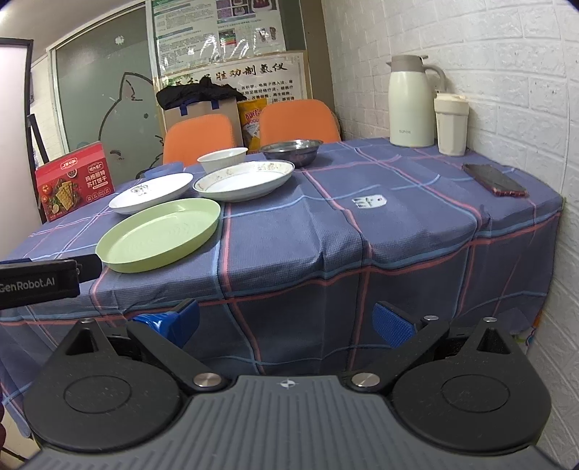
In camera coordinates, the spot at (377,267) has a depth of 26.3 centimetres.
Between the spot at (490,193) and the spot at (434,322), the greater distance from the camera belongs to the spot at (490,193).
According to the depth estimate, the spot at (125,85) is 131.1 centimetres from the camera.
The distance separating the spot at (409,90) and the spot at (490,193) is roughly 39.3 centimetres.
